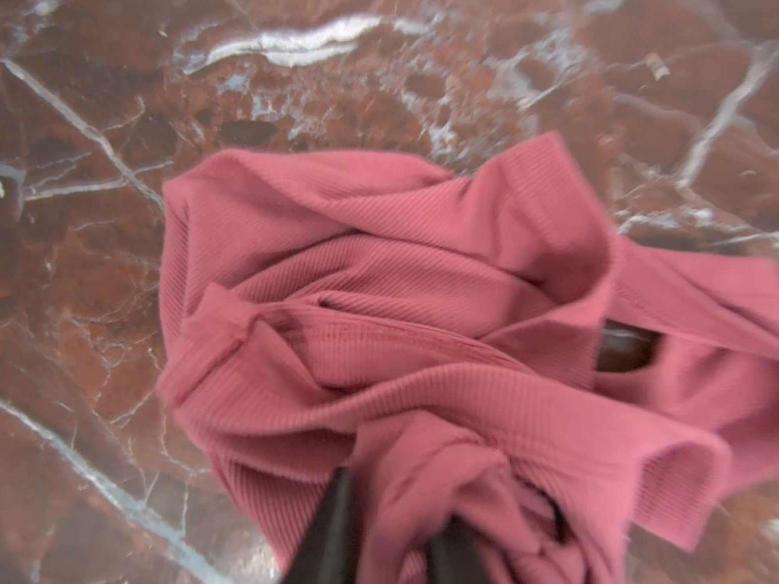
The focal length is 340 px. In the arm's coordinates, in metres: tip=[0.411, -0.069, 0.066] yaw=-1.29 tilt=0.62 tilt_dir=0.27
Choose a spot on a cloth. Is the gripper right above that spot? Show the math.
Cloth: pixel (382, 290)
Going straight down, the gripper lands at: (389, 492)
Error right in the picture ≈ -0.002 m
Error up in the picture ≈ 0.058 m
Picture right, in the arm's axes = (cos(yaw), sin(yaw)) = (cos(-1.29), sin(-1.29)) = (0.277, -0.961)
Picture up, in the arm's axes = (-sin(yaw), cos(yaw)) = (0.961, 0.277)
Move = error right × picture right + error up × picture up = -0.002 × (0.277, -0.961) + 0.058 × (0.961, 0.277) = (0.055, 0.018) m
New position = tip + move = (0.411, -0.069) + (0.055, 0.018) = (0.466, -0.051) m
Length of the move = √(0.055² + 0.018²) = 0.058 m
Lined up (within 0.02 m)? 0.058 ≥ 0.02, so no
